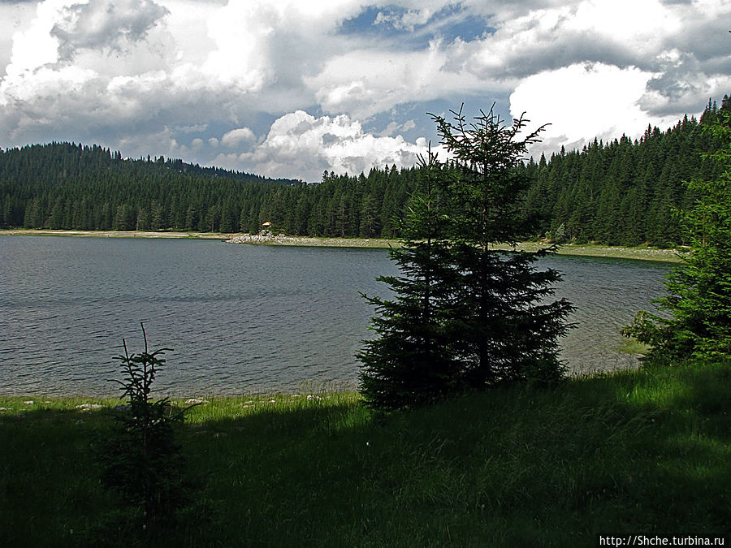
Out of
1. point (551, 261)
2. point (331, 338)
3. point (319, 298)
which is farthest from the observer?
point (551, 261)

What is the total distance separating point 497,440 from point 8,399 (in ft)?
55.8

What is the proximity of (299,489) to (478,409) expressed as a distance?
11.7ft

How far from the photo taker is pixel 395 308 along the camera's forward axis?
10391 millimetres

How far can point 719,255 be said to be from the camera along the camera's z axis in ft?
40.2

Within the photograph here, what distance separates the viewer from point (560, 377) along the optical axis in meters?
9.63

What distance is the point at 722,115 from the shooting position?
502 inches

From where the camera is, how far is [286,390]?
19.2 meters

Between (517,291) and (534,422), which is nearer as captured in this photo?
(534,422)

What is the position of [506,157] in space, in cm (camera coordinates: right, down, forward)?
(317, -261, 1054)

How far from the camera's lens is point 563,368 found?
32.6ft

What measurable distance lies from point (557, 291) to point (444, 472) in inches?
1705

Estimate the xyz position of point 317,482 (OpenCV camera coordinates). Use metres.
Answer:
(-0.69, 3.02, 6.77)

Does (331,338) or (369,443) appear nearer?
(369,443)

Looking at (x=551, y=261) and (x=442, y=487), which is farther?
(x=551, y=261)

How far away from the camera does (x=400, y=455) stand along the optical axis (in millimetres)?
7293

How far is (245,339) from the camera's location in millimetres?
27297

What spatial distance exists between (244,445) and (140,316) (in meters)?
27.4

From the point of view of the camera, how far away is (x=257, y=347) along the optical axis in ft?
85.0

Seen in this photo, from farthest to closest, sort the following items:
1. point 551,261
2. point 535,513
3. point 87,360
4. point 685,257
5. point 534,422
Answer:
1. point 551,261
2. point 87,360
3. point 685,257
4. point 534,422
5. point 535,513

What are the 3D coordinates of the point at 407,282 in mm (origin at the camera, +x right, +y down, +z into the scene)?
(945, 184, 10586)

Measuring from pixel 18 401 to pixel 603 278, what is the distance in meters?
56.7

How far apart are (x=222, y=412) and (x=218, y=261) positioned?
2546 inches
